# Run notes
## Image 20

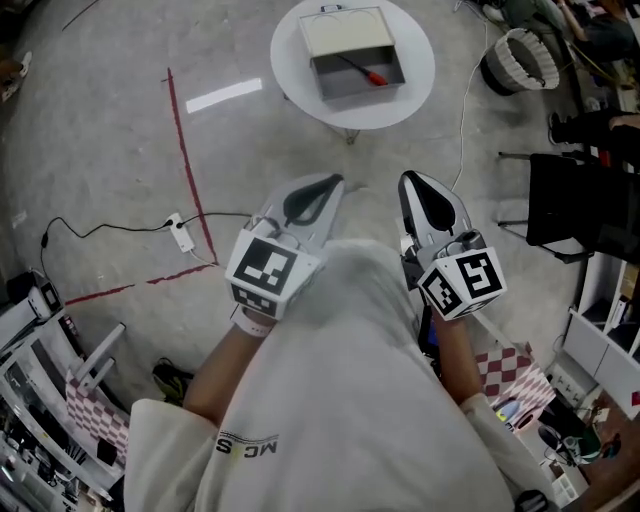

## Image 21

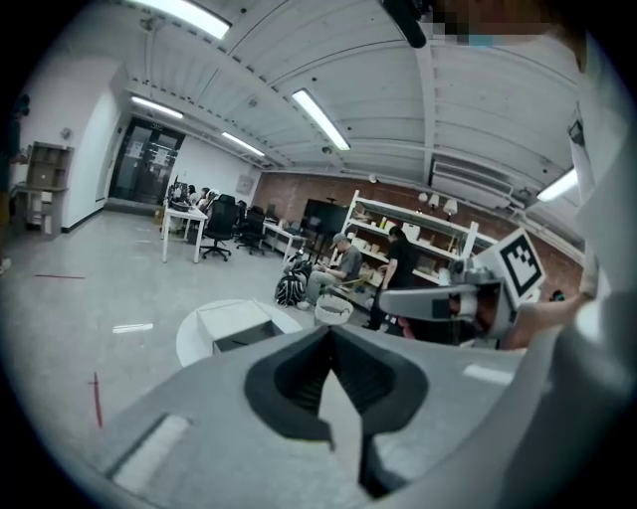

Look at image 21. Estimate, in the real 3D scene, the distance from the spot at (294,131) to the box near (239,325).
about 3.71 m
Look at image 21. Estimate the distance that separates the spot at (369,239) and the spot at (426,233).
about 1.14 m
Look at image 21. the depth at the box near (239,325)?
about 0.46 m
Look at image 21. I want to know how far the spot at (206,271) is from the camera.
about 1.92 m
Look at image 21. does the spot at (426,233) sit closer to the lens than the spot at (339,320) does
no
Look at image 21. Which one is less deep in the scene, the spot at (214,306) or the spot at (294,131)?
the spot at (214,306)
